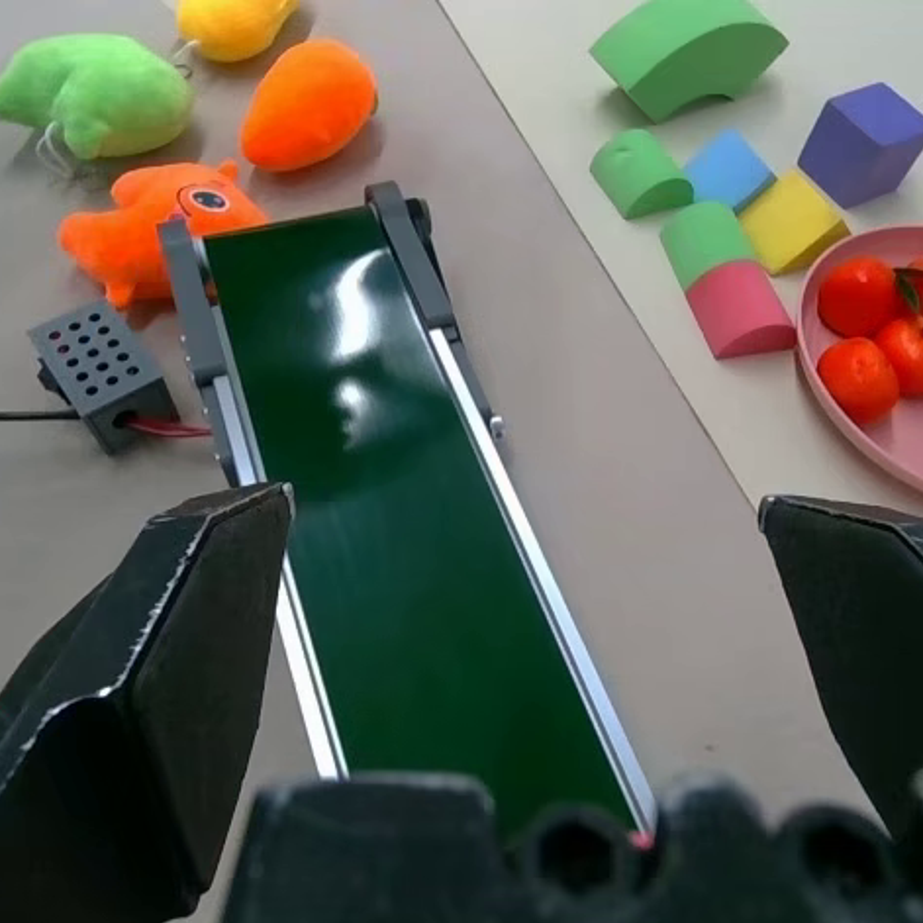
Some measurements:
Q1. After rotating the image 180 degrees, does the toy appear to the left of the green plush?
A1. yes

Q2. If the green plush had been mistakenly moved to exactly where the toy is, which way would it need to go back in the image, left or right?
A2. left

